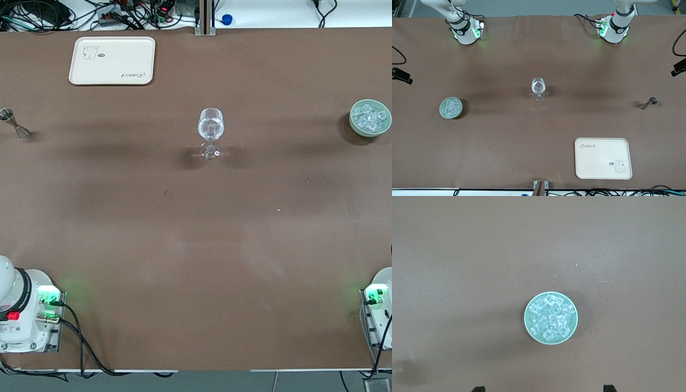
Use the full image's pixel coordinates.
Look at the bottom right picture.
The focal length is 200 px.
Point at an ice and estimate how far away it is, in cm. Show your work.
Pixel: (551, 319)
Edge pixels: (544, 338), (555, 295)
Apparent span = √((555 - 544)² + (338 - 295)²) = 44 px
Real span ≈ 11.6 cm
Depth = focal length · real span / apparent span = 200 · 11.6 / 44 = 52.7 cm
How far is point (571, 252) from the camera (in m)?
0.52
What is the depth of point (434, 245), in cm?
52.0
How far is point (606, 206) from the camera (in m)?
0.50
